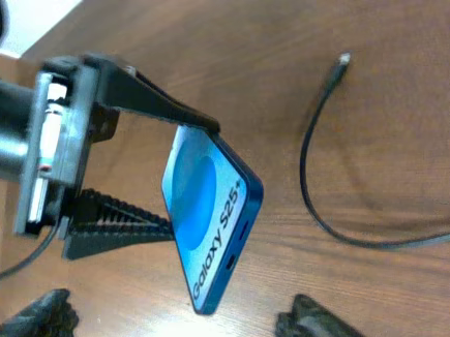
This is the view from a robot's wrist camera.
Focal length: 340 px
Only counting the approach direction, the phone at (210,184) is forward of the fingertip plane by 8.3 centimeters.
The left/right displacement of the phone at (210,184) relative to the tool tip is 1.4 centimeters right.
